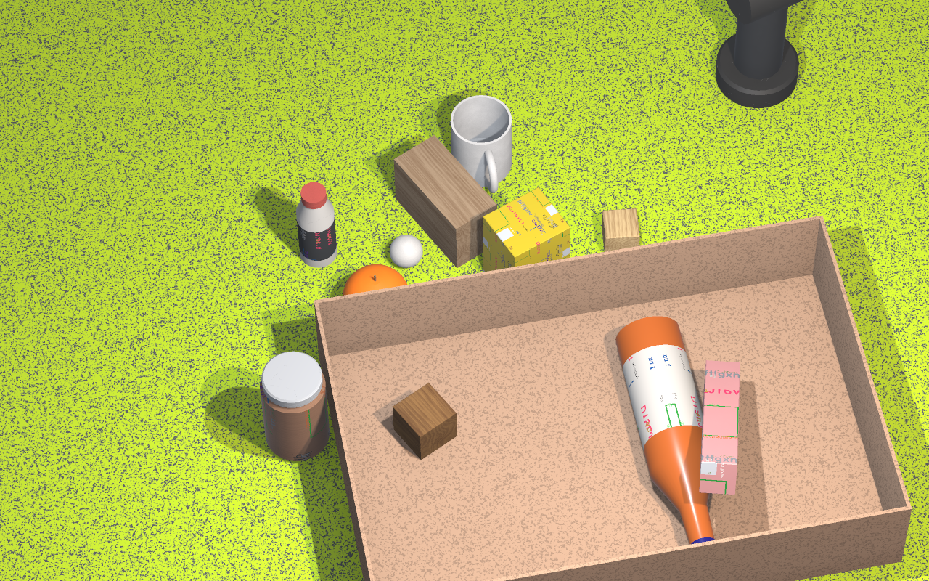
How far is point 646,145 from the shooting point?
4.221 meters

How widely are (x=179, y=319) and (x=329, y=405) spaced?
0.227 metres

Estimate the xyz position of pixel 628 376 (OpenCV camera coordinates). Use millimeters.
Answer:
(189, 99, 3975)

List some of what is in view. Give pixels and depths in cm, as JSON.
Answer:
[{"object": "cube", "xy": [620, 229], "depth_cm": 410.4}, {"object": "ball", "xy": [406, 250], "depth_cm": 409.6}]

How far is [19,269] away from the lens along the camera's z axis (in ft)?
13.557

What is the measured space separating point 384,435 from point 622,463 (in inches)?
10.91

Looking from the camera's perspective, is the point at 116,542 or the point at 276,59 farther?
the point at 276,59

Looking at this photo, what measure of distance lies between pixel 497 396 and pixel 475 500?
0.467 feet

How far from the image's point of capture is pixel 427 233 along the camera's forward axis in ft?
13.610

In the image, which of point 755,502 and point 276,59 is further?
point 276,59

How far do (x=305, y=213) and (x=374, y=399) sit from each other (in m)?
0.234

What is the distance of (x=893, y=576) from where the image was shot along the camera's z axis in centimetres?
388.9

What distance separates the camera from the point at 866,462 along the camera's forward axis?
13.017ft

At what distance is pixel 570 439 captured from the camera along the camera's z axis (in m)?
3.990

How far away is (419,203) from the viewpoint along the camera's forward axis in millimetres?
4119

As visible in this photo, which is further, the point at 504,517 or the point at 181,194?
the point at 181,194

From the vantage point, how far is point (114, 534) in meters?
3.930

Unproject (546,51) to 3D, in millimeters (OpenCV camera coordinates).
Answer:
(102, -298, 4303)
